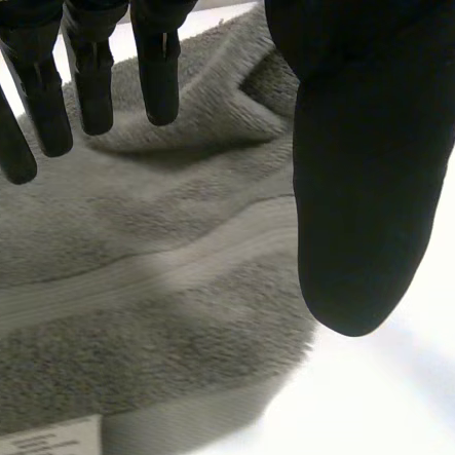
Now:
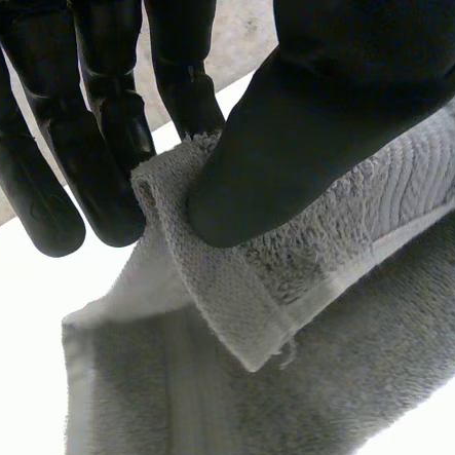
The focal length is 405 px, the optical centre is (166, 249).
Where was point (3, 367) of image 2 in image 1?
out of view
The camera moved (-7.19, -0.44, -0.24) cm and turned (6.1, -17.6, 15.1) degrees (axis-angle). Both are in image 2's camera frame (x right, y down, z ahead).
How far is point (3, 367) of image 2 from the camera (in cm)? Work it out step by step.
Match in image 1: out of view, so can't triangulate
Depth ≈ 34.9 cm
